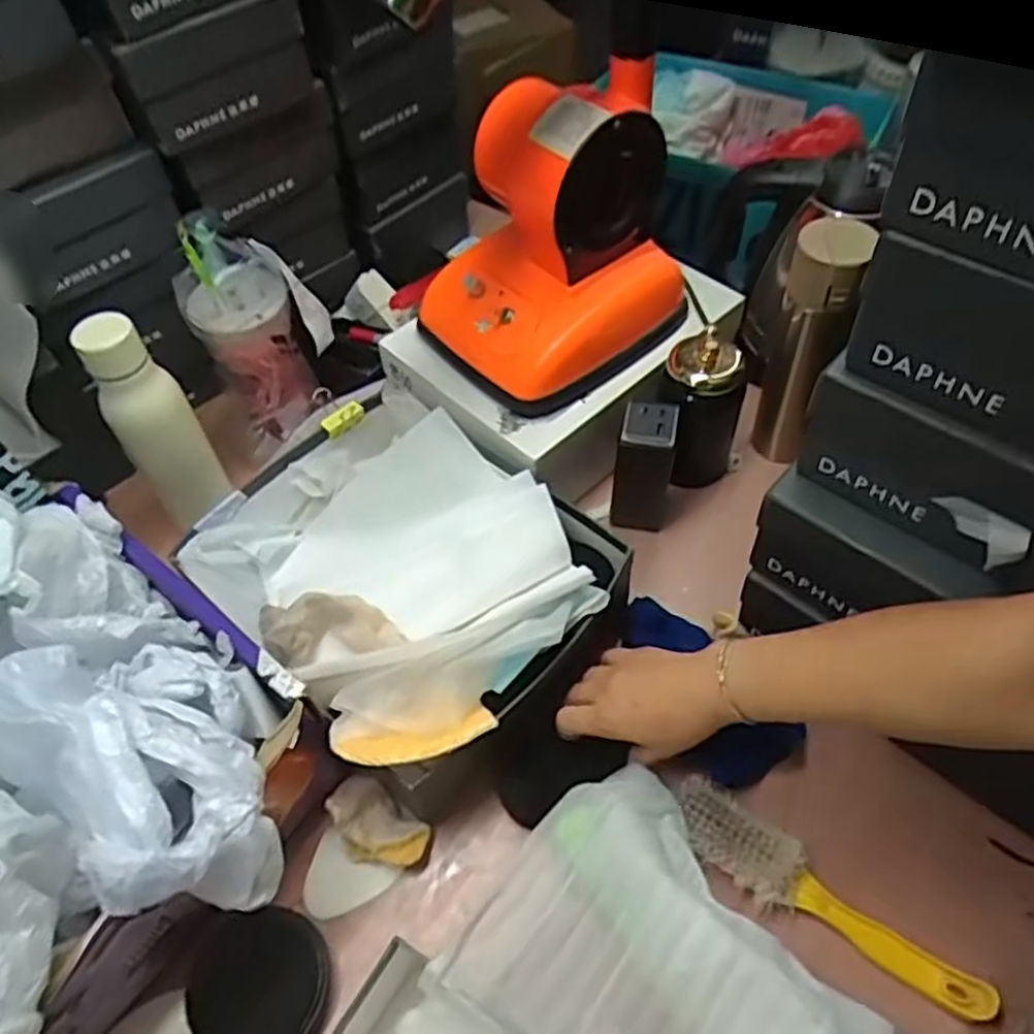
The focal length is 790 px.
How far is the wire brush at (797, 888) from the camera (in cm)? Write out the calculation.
Edge pixels: (670, 783), (990, 1023)
Real size across the view ≈ 27.8 cm
Apparent size = √((990 - 670)² + (1023 - 783)²) = 400 px
Distance = focal length × real size / apparent size = 790 × 27.8 / 400 = 54.9 cm
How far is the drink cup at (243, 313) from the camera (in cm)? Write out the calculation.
Edge pixels: (190, 215), (312, 414)
Real size across the view ≈ 22.2 cm
Apparent size = √((312 - 190)² + (414 - 215)²) = 233 px
Distance = focal length × real size / apparent size = 790 × 22.2 / 233 = 75.3 cm
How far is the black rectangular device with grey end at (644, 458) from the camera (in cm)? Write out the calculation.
Edge pixels: (653, 401), (634, 530)
Real size across the view ≈ 12.0 cm
Apparent size = √((653 - 634)² + (530 - 401)²) = 130 px
Distance = focal length × real size / apparent size = 790 × 12.0 / 130 = 72.9 cm
